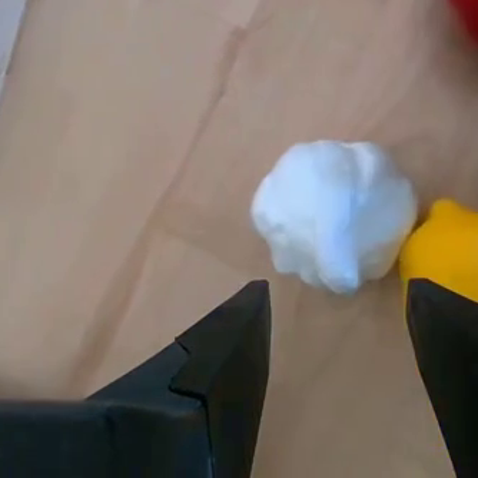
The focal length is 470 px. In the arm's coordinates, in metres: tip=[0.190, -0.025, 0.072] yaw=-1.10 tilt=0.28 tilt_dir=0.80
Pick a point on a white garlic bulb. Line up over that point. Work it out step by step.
White garlic bulb: at (335, 233)
Going straight down, the gripper lands at: (336, 275)
Offset right in the picture ≈ 0.000 m
Offset up in the picture ≈ 0.013 m
Picture right, in the arm's axes = (cos(yaw), sin(yaw)) = (cos(-1.10), sin(-1.10)) = (0.454, -0.891)
Picture up, in the arm's axes = (-sin(yaw), cos(yaw)) = (0.891, 0.454)
Move = offset right * picture right + offset up * picture up = 0.000 * (0.454, -0.891) + 0.013 * (0.891, 0.454) = (0.012, 0.006) m
Target = tip + move = (0.190, -0.025) + (0.012, 0.006) = (0.202, -0.019) m
Distance to move = sqrt(0.012^2 + 0.006^2) = 0.013 m
Already lined up (within 0.02 m)? 0.013 < 0.02, so yes
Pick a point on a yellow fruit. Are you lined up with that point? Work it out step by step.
Yellow fruit: at (471, 258)
Going straight down, the gripper lands at: (336, 275)
Offset right in the picture ≈ 0.043 m
Offset up in the picture ≈ 0.005 m
Picture right, in the arm's axes = (cos(yaw), sin(yaw)) = (cos(-1.10), sin(-1.10)) = (0.454, -0.891)
Picture up, in the arm's axes = (-sin(yaw), cos(yaw)) = (0.891, 0.454)
Move = offset right * picture right + offset up * picture up = 0.043 * (0.454, -0.891) + 0.005 * (0.891, 0.454) = (0.024, -0.036) m
Target = tip + move = (0.190, -0.025) + (0.024, -0.036) = (0.214, -0.061) m
Distance to move = sqrt(0.024^2 + (-0.036)^2) = 0.043 m
Lined up (within 0.02 m)? 0.043 >= 0.02, so no
